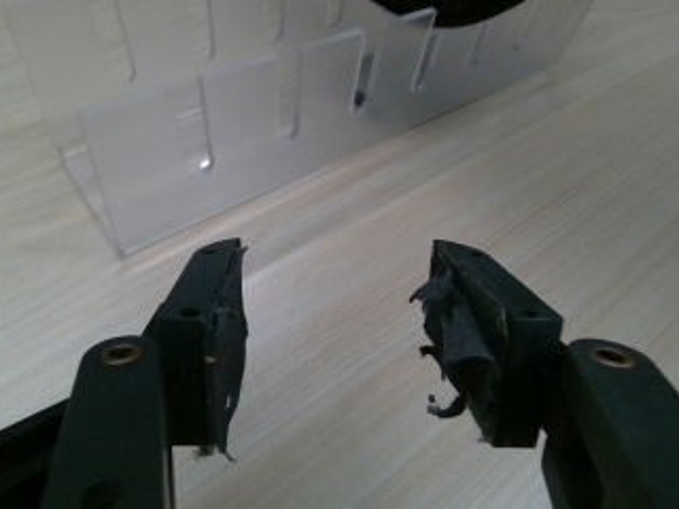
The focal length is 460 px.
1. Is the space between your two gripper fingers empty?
Yes, it's empty.
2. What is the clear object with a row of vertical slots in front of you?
It is a clear plastic rack with slots cut into its sides.
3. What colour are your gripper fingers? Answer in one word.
Black
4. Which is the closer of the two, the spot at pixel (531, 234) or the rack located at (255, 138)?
the rack located at (255, 138)
